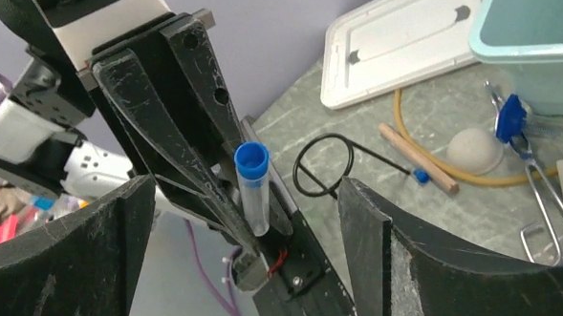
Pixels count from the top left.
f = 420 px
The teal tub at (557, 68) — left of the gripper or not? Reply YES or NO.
NO.
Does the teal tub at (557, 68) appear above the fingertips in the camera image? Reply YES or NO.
YES.
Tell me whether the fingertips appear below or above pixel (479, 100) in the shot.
Below.
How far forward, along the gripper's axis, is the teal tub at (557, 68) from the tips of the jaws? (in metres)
~0.200 m.
